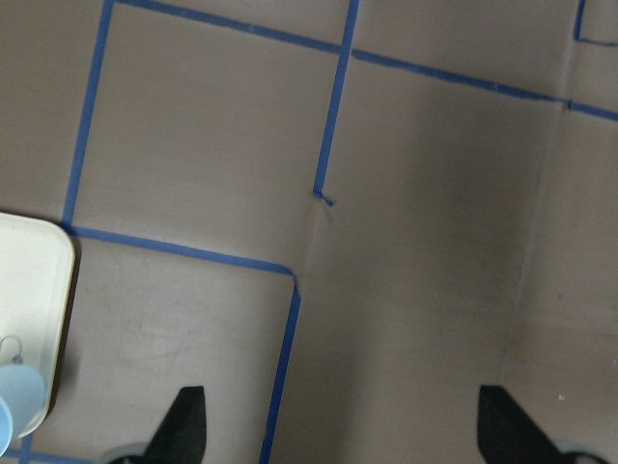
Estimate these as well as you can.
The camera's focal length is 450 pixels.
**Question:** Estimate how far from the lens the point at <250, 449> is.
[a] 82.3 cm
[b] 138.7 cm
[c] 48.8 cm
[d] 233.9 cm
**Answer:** c

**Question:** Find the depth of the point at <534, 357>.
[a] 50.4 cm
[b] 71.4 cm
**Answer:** a

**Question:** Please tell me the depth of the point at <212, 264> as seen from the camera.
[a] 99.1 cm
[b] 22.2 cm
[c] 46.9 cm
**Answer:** c

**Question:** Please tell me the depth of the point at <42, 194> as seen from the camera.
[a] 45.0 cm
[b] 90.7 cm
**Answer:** a

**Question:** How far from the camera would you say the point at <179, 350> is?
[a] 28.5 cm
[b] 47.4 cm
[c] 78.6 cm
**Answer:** b

